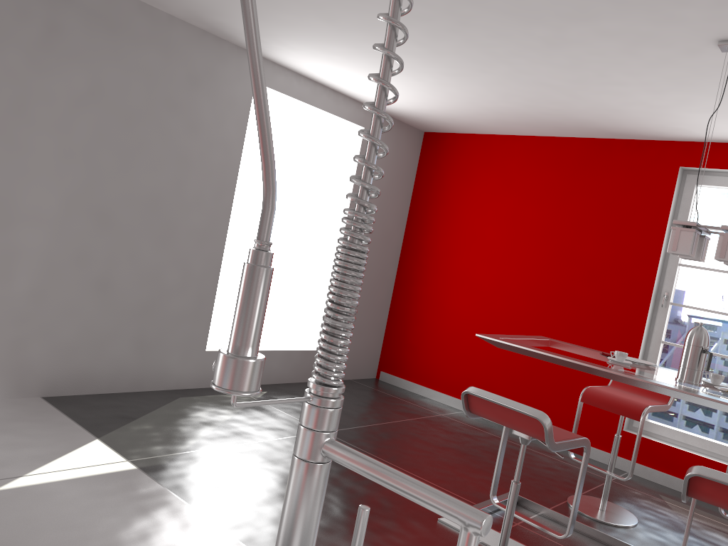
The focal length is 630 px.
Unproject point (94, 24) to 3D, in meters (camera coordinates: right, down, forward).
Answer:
(-1.64, -1.52, 3.85)

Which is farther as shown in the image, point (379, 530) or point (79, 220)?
point (79, 220)

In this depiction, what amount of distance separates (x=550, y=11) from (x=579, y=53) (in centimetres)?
56

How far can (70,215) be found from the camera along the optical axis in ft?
12.9

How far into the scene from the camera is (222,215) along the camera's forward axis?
479 centimetres

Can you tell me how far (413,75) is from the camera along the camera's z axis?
4.51 meters

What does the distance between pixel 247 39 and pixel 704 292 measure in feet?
16.6

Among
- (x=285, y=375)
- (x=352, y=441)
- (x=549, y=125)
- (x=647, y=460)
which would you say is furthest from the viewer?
(x=285, y=375)

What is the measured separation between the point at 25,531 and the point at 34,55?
8.59 ft

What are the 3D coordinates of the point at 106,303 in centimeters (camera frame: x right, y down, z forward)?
(-172, 20, 422)

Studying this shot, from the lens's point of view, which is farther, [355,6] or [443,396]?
[443,396]

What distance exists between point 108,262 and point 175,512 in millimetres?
1961

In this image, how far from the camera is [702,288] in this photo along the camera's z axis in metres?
4.81

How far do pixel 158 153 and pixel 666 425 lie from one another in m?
4.28

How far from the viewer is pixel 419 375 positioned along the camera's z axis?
6242 mm

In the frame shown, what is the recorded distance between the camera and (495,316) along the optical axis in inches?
227

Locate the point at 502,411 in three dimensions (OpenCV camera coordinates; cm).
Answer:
(55, 55, 250)

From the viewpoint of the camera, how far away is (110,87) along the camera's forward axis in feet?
13.1

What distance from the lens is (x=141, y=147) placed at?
4215 millimetres

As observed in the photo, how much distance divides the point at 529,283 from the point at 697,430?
68.2 inches

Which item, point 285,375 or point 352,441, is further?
point 285,375

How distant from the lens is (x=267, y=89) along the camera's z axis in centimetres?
497

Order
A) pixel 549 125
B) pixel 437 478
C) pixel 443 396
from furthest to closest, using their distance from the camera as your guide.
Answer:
1. pixel 443 396
2. pixel 549 125
3. pixel 437 478
